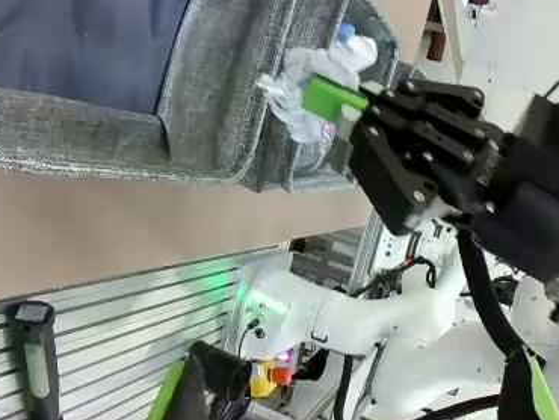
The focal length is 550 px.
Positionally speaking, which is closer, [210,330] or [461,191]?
[461,191]

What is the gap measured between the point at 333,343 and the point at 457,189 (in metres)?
0.79

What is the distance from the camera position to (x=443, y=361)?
87.9 cm

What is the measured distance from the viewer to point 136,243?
47.2cm

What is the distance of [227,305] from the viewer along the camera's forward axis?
1027 mm

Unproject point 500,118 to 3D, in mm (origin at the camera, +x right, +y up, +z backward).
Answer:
(1541, 651, -3593)

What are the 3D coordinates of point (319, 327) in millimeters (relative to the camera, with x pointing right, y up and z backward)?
(74, -220, -1014)

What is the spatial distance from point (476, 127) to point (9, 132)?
0.892ft

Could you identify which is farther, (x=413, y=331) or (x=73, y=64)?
(x=413, y=331)

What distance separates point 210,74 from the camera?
0.46 m

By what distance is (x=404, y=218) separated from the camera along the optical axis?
0.874 ft

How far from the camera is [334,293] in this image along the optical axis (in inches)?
41.27

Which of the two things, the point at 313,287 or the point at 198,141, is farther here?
the point at 313,287

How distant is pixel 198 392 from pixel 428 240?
2106 millimetres

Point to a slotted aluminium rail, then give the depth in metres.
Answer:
(120, 337), 0.738 metres

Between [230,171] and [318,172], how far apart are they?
27.9cm

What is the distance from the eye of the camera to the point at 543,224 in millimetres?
257

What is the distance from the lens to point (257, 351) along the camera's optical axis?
1.07 meters
